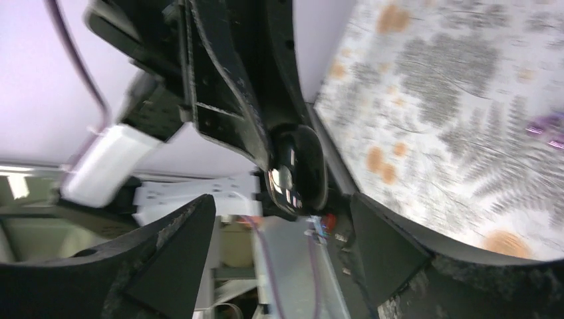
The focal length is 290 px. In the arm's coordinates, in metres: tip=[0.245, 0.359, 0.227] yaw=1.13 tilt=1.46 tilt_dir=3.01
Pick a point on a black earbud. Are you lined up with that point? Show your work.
Black earbud: at (296, 175)
Spot straight below the gripper: (300, 199)
Gap right in the picture ≈ 0.006 m
Gap up in the picture ≈ 0.012 m
Picture right, in the arm's axes = (cos(yaw), sin(yaw)) = (cos(1.13), sin(1.13)) = (0.427, 0.904)
Picture up, in the arm's axes = (-sin(yaw), cos(yaw)) = (-0.904, 0.427)
Move = gap right × picture right + gap up × picture up = 0.006 × (0.427, 0.904) + 0.012 × (-0.904, 0.427) = (-0.008, 0.011) m
Target = tip + move = (0.245, 0.359) + (-0.008, 0.011) = (0.237, 0.370) m
Length of the move = √((-0.008)² + 0.011²) = 0.014 m
Lined up (within 0.02 m)? 0.014 < 0.02, so yes
